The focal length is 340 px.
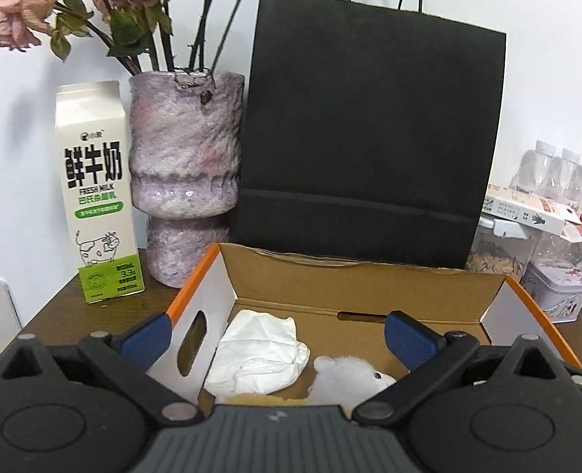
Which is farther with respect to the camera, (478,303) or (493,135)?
(478,303)

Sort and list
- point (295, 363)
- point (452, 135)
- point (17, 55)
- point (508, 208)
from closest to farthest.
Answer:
point (295, 363) < point (452, 135) < point (508, 208) < point (17, 55)

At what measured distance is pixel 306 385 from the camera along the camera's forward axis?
0.259 meters

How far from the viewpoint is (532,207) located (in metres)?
0.303

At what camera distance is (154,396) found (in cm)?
6.3

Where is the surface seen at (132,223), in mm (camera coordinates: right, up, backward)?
(-165, 14, -320)

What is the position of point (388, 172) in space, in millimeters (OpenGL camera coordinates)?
(94, 61, -309)

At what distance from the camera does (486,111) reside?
0.269 m

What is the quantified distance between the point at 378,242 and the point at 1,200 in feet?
2.162

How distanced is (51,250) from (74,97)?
1.197ft

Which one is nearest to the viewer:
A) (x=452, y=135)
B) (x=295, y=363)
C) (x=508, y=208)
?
(x=295, y=363)

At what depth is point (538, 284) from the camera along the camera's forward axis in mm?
354

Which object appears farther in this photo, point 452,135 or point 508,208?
point 508,208

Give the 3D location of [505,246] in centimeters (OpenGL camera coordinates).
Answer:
(26.0, -1.3, -34.5)

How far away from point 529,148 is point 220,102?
43.5 cm

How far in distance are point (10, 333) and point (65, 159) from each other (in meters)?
0.674

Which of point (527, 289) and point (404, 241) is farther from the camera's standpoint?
point (527, 289)

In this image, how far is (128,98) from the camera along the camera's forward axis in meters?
0.329

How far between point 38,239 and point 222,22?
1.602ft

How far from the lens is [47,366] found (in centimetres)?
6.5

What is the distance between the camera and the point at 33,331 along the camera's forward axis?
0.854 ft

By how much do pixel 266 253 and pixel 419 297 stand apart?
17.0cm

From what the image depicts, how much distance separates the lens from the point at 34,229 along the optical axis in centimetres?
48.0
